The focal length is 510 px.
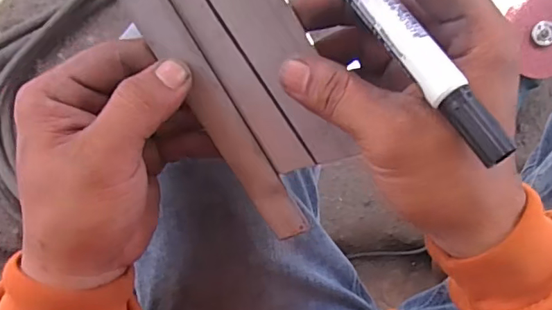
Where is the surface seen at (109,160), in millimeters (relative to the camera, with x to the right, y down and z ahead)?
(-67, 3, 211)

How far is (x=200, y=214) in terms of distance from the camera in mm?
297

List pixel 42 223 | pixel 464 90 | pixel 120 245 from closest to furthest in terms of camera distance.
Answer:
pixel 464 90 → pixel 42 223 → pixel 120 245

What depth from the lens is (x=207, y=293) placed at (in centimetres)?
30.8

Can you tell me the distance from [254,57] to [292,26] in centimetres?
2.2

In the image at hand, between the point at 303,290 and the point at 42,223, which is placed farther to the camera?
the point at 303,290

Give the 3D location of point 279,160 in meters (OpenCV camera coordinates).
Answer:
(0.002, 0.003, 0.248)

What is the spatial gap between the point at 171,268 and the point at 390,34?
19.7cm

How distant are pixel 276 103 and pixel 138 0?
0.235 ft

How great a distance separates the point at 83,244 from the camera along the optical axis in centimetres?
21.5

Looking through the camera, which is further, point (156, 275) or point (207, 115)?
point (156, 275)

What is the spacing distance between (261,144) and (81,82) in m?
0.083

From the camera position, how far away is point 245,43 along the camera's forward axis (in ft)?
0.740

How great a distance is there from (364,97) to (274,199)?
81 millimetres

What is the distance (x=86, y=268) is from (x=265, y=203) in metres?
0.090

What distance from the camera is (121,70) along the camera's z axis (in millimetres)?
229

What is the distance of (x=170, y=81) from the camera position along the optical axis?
0.222 meters

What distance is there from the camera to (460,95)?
0.609ft

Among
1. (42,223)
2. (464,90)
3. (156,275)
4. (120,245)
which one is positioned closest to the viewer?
(464,90)

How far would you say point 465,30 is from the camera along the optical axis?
7.72 inches

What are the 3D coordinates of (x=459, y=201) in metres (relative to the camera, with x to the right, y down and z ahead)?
(0.074, 0.019, 0.198)

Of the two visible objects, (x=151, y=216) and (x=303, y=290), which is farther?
(x=303, y=290)

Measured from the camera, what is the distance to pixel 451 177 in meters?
0.195
